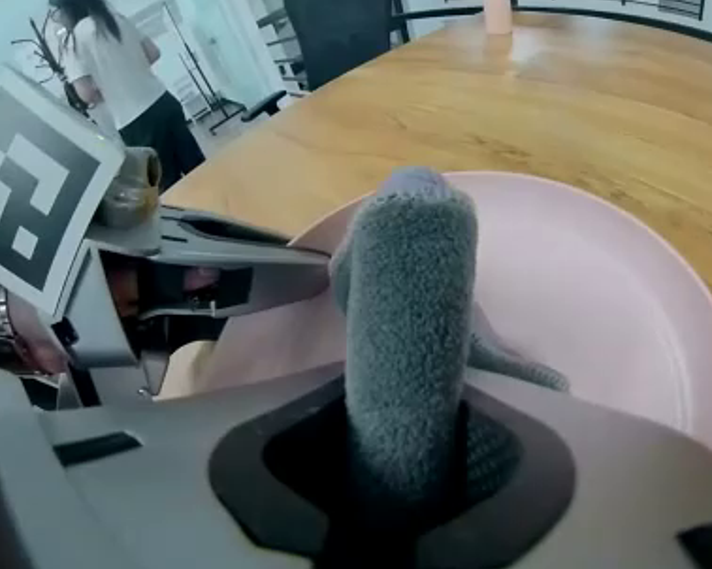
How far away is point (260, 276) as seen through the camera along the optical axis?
14.3 centimetres

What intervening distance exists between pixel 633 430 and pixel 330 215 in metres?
0.179

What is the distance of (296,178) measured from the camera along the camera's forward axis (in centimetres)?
29.4

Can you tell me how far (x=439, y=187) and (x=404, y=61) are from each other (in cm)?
51.4

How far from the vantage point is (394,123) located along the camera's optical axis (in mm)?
291

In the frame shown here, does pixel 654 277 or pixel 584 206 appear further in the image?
pixel 584 206

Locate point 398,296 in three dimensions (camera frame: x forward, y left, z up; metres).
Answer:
(0.068, -0.010, -0.003)

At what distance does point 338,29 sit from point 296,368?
1.253 meters

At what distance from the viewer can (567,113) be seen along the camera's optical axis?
0.202m

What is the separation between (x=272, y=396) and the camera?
81 mm

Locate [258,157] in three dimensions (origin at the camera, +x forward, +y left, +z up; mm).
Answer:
(360, 138, 167)

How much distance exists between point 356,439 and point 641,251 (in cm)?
15.4

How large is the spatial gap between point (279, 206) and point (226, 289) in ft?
0.533

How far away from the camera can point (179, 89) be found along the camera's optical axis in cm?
347.3

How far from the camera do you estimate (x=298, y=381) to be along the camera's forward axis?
9.1 cm

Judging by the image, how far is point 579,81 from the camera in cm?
22.2

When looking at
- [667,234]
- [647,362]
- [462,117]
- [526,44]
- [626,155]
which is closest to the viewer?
[647,362]

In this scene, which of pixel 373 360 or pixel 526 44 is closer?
pixel 373 360

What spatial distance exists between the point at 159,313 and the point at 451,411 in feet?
0.410

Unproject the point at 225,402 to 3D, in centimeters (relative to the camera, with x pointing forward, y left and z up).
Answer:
(7.5, 3.5, -3.2)

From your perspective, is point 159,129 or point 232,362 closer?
point 232,362

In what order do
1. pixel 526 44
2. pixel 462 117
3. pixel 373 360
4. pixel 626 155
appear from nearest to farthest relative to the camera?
pixel 373 360
pixel 626 155
pixel 462 117
pixel 526 44

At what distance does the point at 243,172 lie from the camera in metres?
0.350
